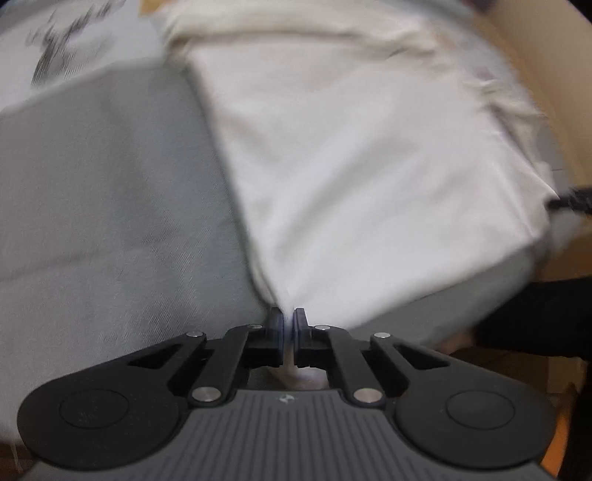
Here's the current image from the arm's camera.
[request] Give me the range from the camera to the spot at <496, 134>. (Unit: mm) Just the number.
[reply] 361
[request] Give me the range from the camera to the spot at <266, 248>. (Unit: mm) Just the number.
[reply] 195
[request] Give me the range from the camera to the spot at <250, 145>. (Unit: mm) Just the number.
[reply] 220
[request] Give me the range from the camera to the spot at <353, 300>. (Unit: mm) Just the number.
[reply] 188
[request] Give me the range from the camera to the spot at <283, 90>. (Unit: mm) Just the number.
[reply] 243
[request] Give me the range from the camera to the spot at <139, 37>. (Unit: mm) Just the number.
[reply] 224
